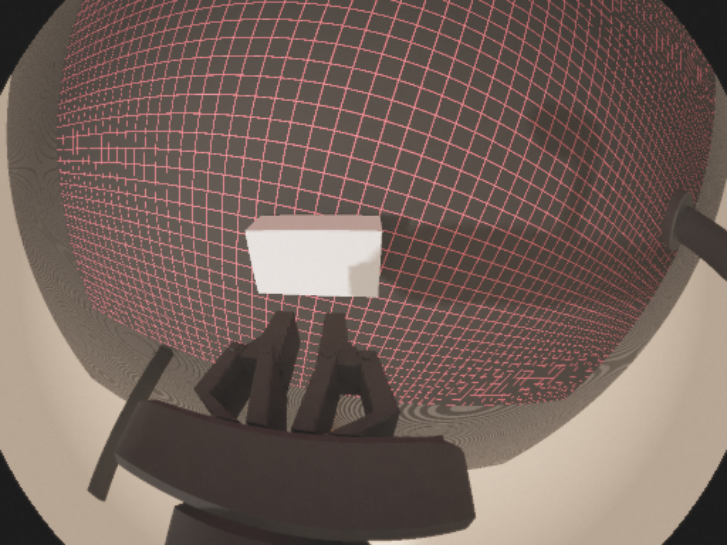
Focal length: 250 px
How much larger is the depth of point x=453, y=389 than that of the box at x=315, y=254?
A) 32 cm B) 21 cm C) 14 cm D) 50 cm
C
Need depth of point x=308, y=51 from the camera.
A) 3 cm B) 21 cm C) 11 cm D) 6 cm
C
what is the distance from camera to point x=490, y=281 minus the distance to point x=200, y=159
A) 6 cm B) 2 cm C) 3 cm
A
